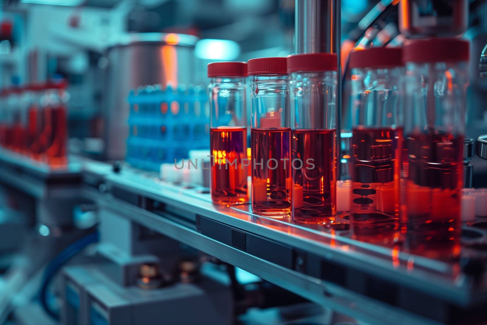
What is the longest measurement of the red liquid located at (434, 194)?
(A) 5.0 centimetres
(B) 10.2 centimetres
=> A
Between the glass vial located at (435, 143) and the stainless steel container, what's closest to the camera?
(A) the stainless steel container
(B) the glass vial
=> B
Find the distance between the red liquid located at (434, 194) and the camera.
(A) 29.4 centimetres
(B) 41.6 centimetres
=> A
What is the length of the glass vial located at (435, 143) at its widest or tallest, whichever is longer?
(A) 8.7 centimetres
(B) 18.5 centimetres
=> A
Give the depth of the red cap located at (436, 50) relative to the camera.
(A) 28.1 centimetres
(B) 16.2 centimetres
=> A
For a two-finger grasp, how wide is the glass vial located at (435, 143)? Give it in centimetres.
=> 2.3 centimetres
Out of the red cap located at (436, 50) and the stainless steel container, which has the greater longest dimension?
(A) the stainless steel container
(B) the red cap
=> A
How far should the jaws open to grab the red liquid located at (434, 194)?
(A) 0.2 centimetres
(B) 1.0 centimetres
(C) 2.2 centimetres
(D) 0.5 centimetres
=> C
